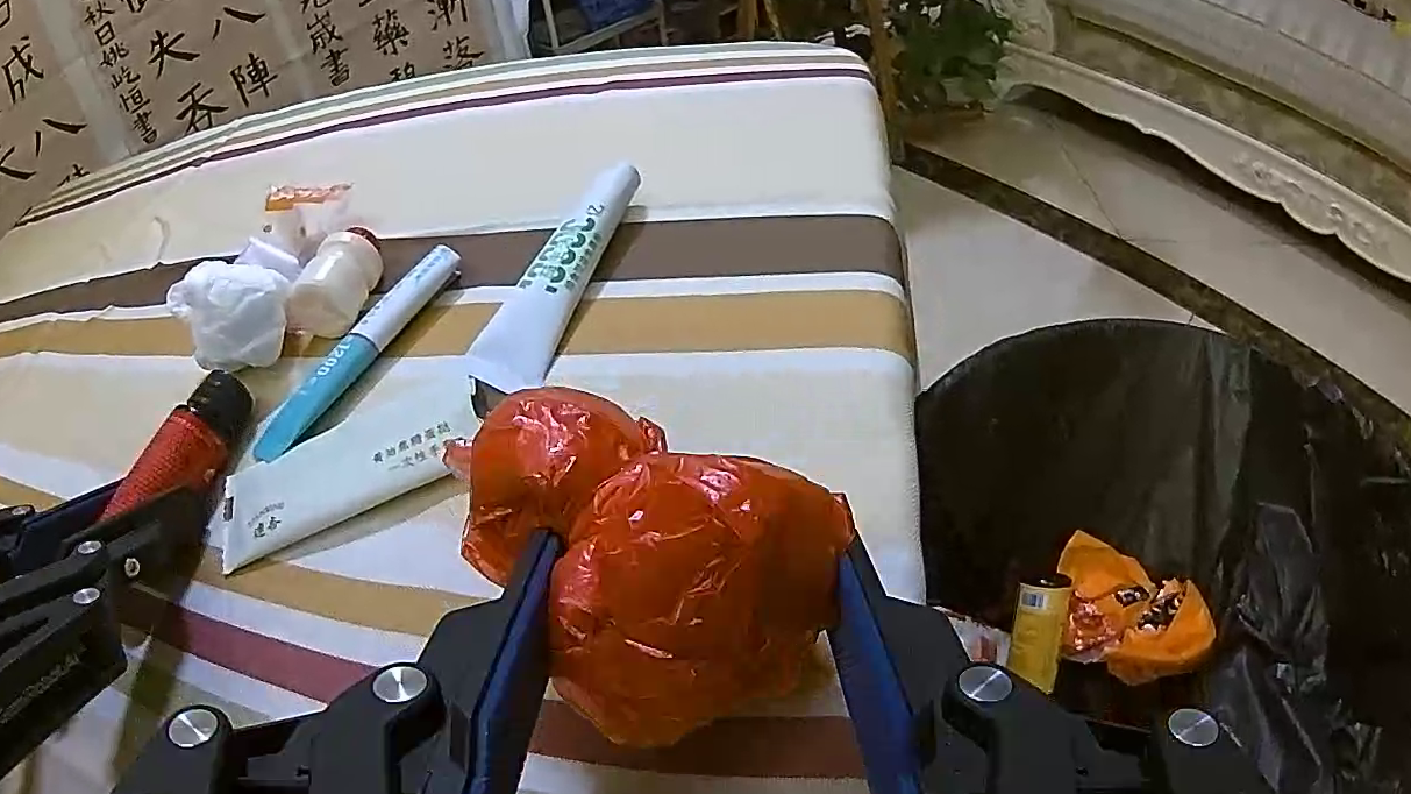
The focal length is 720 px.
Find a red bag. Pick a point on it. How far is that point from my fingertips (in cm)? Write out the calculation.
Where the fingertips would meet: at (703, 569), depth ≈ 12.9 cm
Red bag: at (697, 567), depth ≈ 9.5 cm
Ahead = object depth - fingertip depth = 9.5 - 12.9 = -3.4 cm
Right of the fingertips ≈ -0.1 cm
Down from the fingertips ≈ -1.0 cm
Straight-line distance = √(ahead² + right² + down²) = √((-3.4)² + (-0.1)² + (-1.0)²) = 3.5 cm
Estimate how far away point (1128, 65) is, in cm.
117.4
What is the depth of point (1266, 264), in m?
1.048
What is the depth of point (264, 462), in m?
0.184
